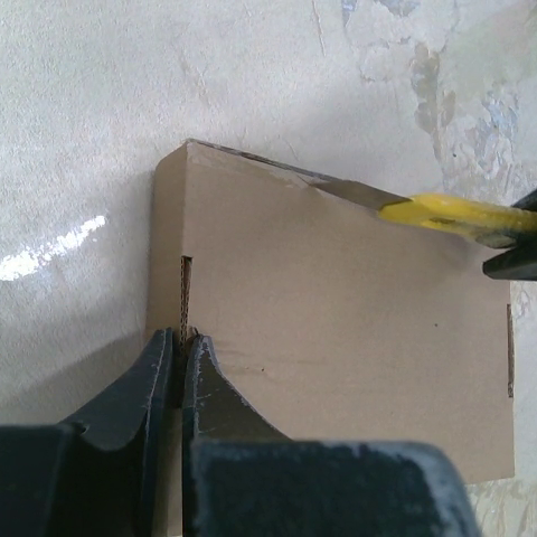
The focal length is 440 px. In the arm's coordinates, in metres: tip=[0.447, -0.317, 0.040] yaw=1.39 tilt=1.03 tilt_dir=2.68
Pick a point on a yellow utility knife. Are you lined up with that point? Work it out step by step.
Yellow utility knife: at (496, 226)
Spot straight below the gripper: (154, 341)
Error right in the picture: about 0.116 m
Error up in the picture: about 0.045 m
Picture right, in the arm's axes = (cos(yaw), sin(yaw)) = (cos(1.39), sin(1.39)) = (0.180, 0.984)
Picture up, in the arm's axes = (-sin(yaw), cos(yaw)) = (-0.984, 0.180)
Move = error right * picture right + error up * picture up = 0.116 * (0.180, 0.984) + 0.045 * (-0.984, 0.180) = (-0.023, 0.122) m
Goal = tip + move = (0.447, -0.317) + (-0.023, 0.122) = (0.424, -0.195) m
Length of the move = sqrt((-0.023)^2 + 0.122^2) = 0.124 m
Lined up (within 0.02 m)? 0.124 >= 0.02, so no
